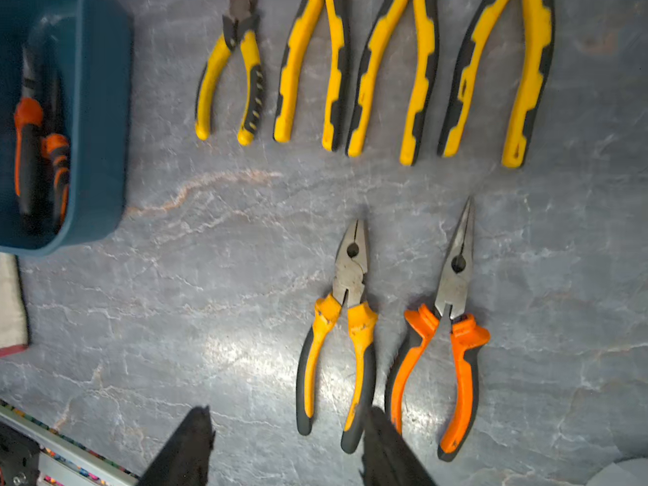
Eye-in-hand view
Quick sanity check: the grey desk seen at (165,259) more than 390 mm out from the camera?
no
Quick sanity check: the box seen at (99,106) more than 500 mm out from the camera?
no
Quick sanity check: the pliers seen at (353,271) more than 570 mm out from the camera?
no
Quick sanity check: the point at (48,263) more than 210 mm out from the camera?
yes
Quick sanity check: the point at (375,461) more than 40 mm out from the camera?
yes
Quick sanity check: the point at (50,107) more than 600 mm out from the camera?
no
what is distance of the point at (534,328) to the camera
around 240 mm
